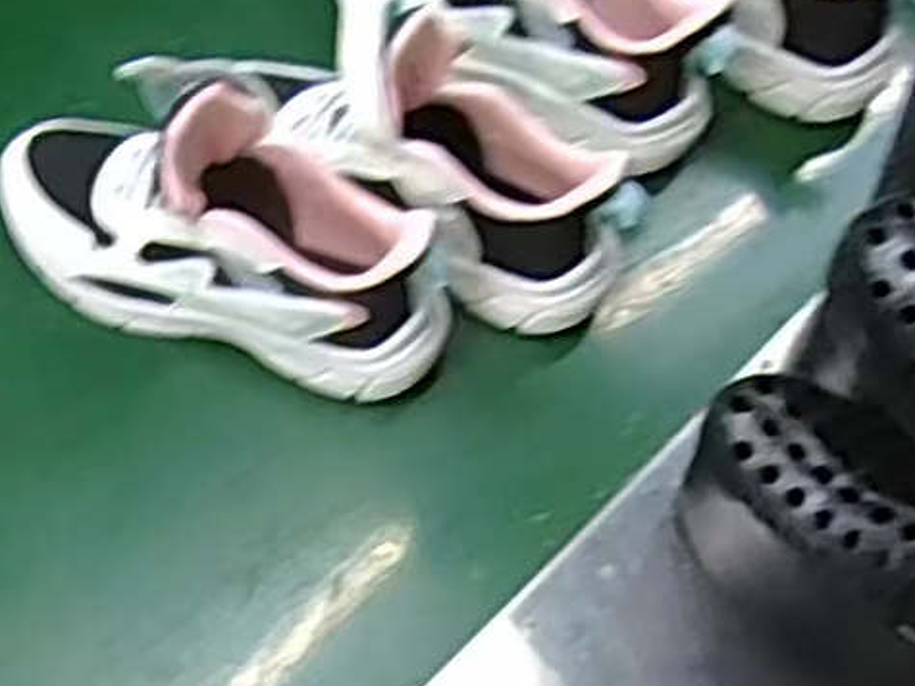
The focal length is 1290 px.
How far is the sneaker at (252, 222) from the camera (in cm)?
65.0
